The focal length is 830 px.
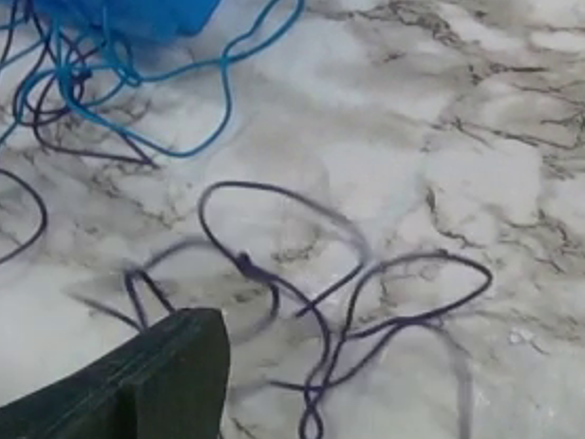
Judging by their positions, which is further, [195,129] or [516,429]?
[195,129]

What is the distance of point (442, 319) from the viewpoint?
10.06 inches

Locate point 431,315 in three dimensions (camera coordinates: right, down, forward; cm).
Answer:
(4.4, 3.0, 25.8)

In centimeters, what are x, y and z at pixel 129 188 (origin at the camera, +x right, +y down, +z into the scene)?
(-6.0, -1.2, 33.2)

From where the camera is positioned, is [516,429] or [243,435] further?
[243,435]

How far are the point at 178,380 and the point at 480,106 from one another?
0.187 m

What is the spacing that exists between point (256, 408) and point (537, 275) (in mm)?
98

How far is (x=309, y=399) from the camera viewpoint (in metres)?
0.263

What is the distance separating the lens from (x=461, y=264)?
10.27 inches

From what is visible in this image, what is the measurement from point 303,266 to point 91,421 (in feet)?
0.613

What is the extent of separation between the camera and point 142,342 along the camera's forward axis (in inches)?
5.05

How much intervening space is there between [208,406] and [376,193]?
0.155 meters

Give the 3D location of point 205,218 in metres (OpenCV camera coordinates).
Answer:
(-0.030, 0.000, 0.311)

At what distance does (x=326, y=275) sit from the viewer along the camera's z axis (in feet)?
0.918

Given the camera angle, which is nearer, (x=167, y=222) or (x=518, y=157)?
(x=518, y=157)

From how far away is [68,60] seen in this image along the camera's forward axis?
37.6 cm

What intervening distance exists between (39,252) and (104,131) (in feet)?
0.177

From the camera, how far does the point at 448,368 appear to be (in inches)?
9.77

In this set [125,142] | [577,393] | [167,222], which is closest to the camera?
[577,393]

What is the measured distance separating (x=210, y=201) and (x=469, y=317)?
110 millimetres

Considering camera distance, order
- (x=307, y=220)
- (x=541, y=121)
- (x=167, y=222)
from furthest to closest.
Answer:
(x=167, y=222) → (x=307, y=220) → (x=541, y=121)

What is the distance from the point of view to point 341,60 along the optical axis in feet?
1.044

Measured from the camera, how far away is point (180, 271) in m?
0.305
